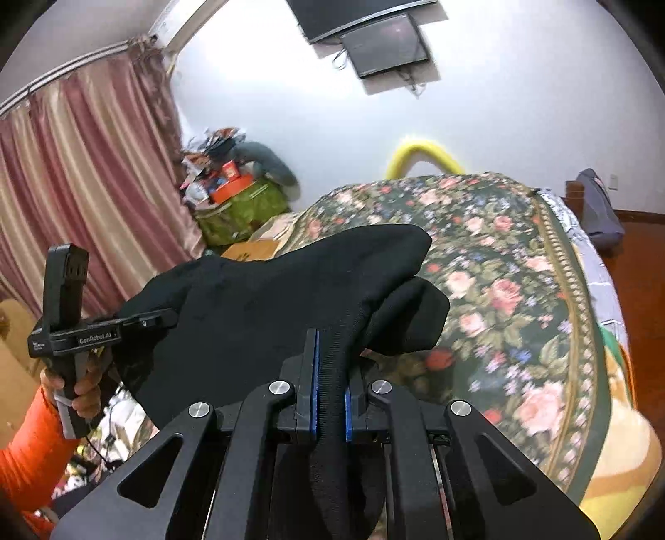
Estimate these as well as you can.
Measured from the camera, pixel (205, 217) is 168 cm away.
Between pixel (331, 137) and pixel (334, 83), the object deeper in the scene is pixel (331, 137).
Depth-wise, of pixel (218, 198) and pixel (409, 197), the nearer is pixel (409, 197).
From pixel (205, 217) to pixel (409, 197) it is 151 cm.
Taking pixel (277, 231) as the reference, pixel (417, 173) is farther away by 24 cm.
